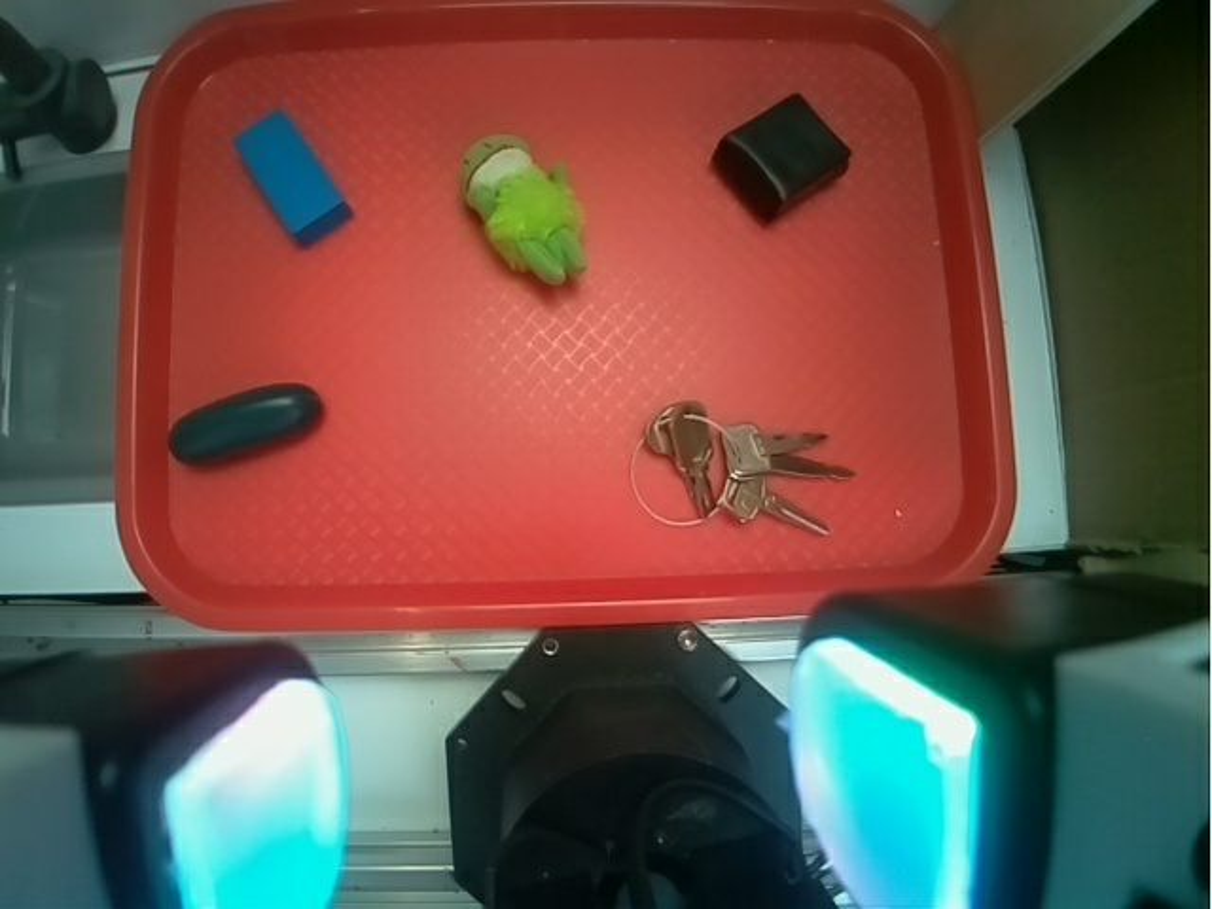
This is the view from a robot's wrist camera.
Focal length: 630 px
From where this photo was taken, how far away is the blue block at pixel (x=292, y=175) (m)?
The estimated depth of the blue block at pixel (x=292, y=175) from the camera is 0.280 m.
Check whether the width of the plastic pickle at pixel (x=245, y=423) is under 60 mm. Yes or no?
Yes
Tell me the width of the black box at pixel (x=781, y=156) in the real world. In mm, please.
The breadth of the black box at pixel (x=781, y=156) is about 53 mm.
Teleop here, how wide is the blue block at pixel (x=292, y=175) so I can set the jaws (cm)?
In reality, the blue block at pixel (x=292, y=175) is 3.0 cm wide.
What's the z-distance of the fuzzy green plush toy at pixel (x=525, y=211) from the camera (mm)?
Measured from the camera, the fuzzy green plush toy at pixel (x=525, y=211) is 261 mm away.
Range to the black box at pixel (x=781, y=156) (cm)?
Seen from the camera, the black box at pixel (x=781, y=156) lies at a depth of 28.3 cm.
